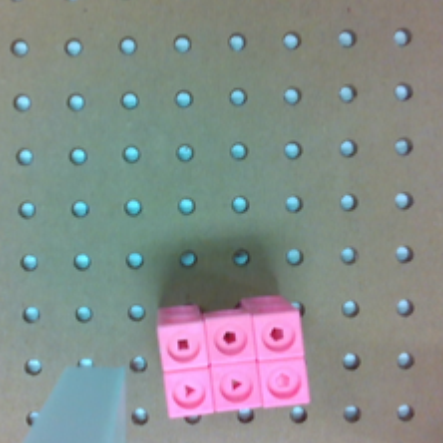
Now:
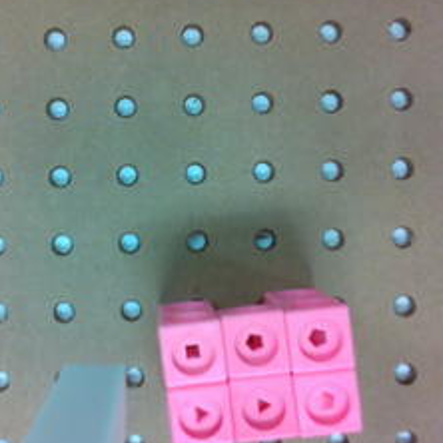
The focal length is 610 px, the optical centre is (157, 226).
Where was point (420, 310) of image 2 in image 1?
[362, 312]
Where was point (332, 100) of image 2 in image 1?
[293, 149]
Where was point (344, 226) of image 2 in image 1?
[303, 247]
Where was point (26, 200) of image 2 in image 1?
[54, 227]
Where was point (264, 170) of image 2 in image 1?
[240, 203]
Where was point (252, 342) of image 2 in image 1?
[228, 337]
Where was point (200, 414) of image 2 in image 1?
[189, 390]
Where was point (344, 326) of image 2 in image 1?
[296, 325]
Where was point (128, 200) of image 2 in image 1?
[134, 227]
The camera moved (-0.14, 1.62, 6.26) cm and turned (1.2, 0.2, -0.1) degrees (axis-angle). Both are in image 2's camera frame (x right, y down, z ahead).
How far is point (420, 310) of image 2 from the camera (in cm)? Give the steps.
Match in image 1: (362, 312)
Lens distortion: small
Corrected for the turn = (362, 312) rotated by (-1.2, -0.2, 0.1) degrees = (360, 325)
Parallax in x = 360 - 420 = -60 px
Pixels from centre = 360 - 157 = 203 px
Depth = (focal length * move right - pixels from centre * move ahead) / parallax = (610 * (-0.14) - 203 * 6.26) / (-60) = (-85.4 - 1270.78) / (-60) = -1356.18 / (-60) = 22.6 cm
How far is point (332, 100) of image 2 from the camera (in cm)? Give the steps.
Match in image 1: (293, 149)
Lens distortion: small
Corrected for the turn = (293, 149) rotated by (-1.2, -0.2, 0.1) degrees = (291, 162)
Parallax in y = 162 - 100 = 62 px
Pixels from centre = 162 - 226 = -64 px
Depth = (focal length * move down - pixels from centre * move ahead) / parallax = (610 * 1.62 - (-64) * 6.26) / 62 = (988.2 - (-400.64)) / 62 = 1388.84 / 62 = 22.4 cm
